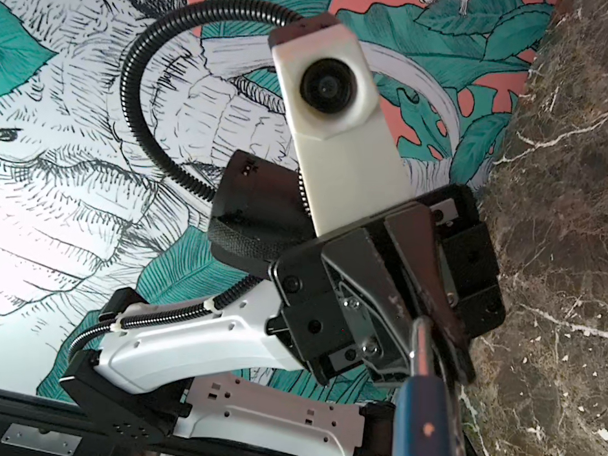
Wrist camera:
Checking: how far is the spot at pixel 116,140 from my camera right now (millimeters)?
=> 786
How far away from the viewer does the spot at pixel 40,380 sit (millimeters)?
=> 854
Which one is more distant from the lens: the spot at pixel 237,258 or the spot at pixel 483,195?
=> spot at pixel 483,195
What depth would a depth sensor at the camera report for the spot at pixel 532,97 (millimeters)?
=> 667
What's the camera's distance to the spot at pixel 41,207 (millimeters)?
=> 804
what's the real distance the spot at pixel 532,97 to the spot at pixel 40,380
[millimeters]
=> 931
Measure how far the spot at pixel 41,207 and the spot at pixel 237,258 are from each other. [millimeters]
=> 616
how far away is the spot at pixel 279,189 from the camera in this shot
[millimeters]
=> 277
